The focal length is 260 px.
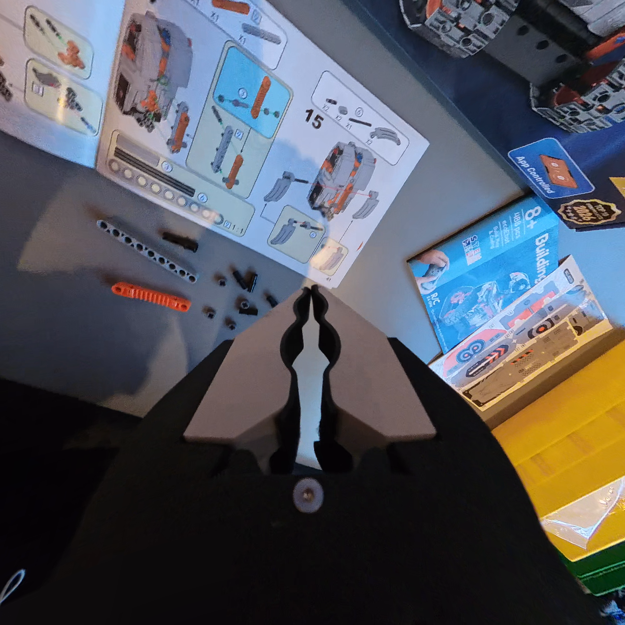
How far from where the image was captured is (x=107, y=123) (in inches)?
6.09

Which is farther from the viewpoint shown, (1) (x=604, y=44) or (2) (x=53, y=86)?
(2) (x=53, y=86)

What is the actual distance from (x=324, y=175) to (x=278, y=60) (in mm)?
65

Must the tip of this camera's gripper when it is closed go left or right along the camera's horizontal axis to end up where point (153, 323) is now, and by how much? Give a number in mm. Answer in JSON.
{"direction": "left", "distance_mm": 136}

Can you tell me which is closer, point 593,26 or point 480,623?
point 480,623

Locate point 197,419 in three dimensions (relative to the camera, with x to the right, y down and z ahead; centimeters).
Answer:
(-3.0, 2.8, 6.8)

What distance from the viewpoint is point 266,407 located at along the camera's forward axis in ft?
0.234

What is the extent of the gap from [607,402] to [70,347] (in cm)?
54.6

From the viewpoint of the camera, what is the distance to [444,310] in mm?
254

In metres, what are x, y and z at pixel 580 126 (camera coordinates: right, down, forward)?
(0.136, -0.094, 0.133)

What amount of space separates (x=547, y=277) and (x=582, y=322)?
92mm

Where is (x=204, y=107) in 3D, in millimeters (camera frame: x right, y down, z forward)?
(-63, -120, 154)

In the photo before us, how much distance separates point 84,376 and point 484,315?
0.391 meters

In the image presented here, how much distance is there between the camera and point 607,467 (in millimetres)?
266

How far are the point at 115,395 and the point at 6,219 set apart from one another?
16.7 centimetres

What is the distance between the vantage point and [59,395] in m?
0.252

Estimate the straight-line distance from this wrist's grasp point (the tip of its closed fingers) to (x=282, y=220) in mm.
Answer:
73

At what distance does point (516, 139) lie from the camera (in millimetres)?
155

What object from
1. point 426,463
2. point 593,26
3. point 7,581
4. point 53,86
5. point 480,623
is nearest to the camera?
point 480,623

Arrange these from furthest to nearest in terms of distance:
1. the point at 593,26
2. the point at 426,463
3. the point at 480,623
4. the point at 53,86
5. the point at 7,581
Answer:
the point at 7,581, the point at 53,86, the point at 593,26, the point at 426,463, the point at 480,623

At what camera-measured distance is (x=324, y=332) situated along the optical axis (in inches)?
4.06

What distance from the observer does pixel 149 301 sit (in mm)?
211

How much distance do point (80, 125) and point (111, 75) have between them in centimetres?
3.3

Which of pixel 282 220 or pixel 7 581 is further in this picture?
pixel 7 581

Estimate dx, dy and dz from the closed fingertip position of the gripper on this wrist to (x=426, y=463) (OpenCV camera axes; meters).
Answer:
(0.027, 0.047, -0.094)

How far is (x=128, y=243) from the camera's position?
0.620 feet

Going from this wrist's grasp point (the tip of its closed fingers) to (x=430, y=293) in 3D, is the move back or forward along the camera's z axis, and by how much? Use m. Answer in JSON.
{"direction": "forward", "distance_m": 0.087}
